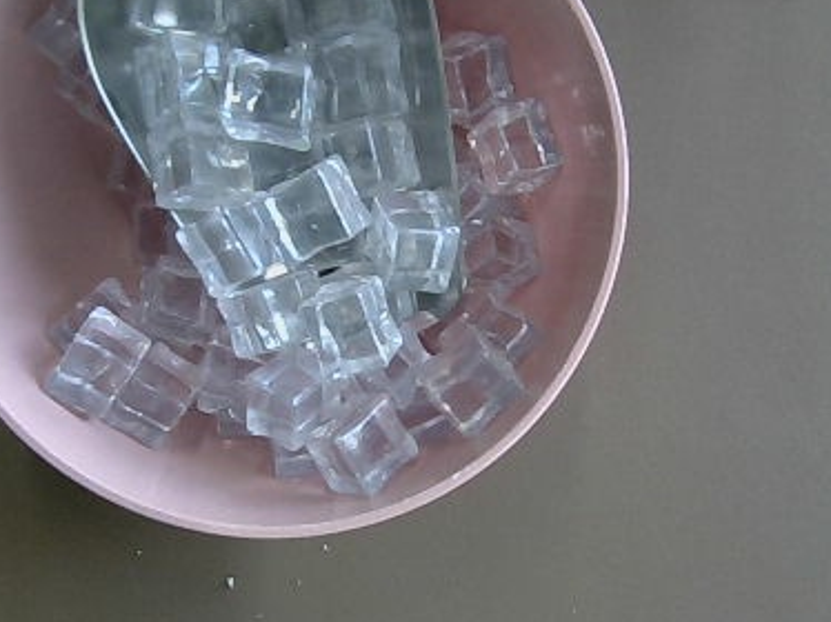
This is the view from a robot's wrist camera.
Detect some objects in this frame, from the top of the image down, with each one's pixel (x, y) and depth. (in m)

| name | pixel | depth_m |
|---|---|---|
| clear ice cube | [476, 65] | 0.330 |
| clear ice cube | [361, 69] | 0.295 |
| clear ice cube | [265, 98] | 0.294 |
| clear ice cube | [514, 145] | 0.330 |
| clear ice cube | [381, 154] | 0.296 |
| clear ice cube | [318, 207] | 0.293 |
| clear ice cube | [263, 318] | 0.300 |
| clear ice cube | [352, 327] | 0.297 |
| clear ice cube | [105, 349] | 0.317 |
| clear ice cube | [469, 378] | 0.311 |
| clear ice cube | [158, 392] | 0.322 |
| clear ice cube | [283, 396] | 0.307 |
| clear ice cube | [365, 445] | 0.306 |

